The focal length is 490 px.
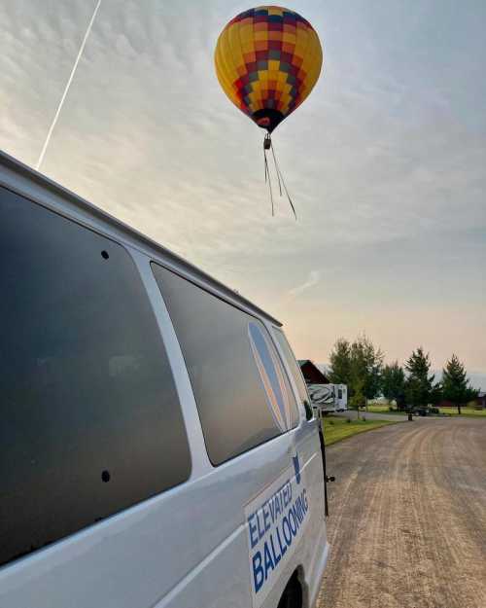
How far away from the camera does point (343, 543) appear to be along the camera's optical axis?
5.35 metres

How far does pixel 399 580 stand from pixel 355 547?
0.90 m

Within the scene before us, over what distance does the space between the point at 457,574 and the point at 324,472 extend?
1863 mm

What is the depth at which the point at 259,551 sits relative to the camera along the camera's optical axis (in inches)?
72.0

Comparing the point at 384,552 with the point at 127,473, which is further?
the point at 384,552

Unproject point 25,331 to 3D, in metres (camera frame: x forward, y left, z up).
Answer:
(0.97, 0.43, -0.05)

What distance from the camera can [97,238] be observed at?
1.32m

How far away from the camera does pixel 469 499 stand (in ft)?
25.0

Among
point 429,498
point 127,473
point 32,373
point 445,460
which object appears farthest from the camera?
point 445,460

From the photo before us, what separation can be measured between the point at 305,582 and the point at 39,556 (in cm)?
223

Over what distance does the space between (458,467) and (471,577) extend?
7327 millimetres

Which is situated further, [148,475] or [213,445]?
[213,445]

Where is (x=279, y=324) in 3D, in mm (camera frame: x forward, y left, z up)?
(3838, -287, -161)

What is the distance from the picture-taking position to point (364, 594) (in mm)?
4016

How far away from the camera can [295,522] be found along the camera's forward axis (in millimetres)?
2533

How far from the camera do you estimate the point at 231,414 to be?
189cm

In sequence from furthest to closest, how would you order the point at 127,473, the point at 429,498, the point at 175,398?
1. the point at 429,498
2. the point at 175,398
3. the point at 127,473

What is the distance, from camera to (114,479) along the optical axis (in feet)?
3.57

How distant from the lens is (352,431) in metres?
22.8

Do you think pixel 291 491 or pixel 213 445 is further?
pixel 291 491

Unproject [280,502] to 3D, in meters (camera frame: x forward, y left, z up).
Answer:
(2.25, -0.17, -0.91)

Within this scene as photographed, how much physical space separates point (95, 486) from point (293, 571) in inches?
68.0

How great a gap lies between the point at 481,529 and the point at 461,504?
4.77 feet
